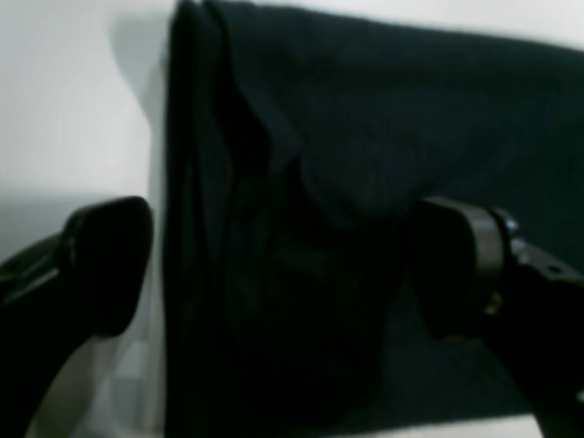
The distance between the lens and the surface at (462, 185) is 11.8 cm.
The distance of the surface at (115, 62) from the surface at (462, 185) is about 13.8 cm.
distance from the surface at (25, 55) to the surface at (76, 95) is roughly 2.3 cm
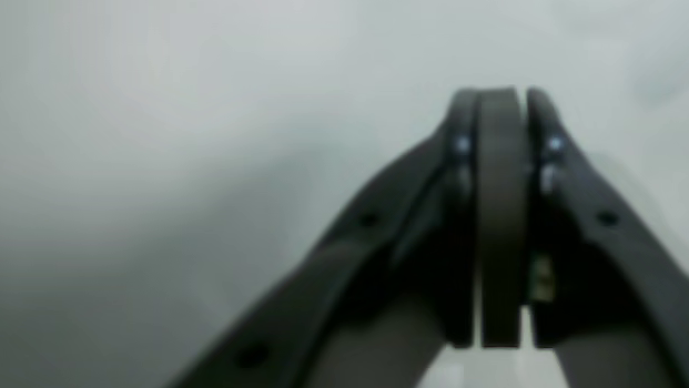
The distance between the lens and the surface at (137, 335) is 21.0 cm.
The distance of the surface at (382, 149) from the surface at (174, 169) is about 6.7 cm.
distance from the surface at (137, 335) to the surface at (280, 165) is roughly 6.9 cm
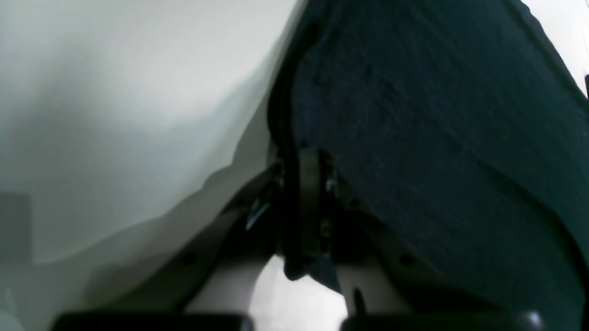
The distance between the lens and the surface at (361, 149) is 14.6 cm.
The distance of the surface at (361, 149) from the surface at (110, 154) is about 12.2 cm.
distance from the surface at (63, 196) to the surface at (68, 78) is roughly 4.7 cm
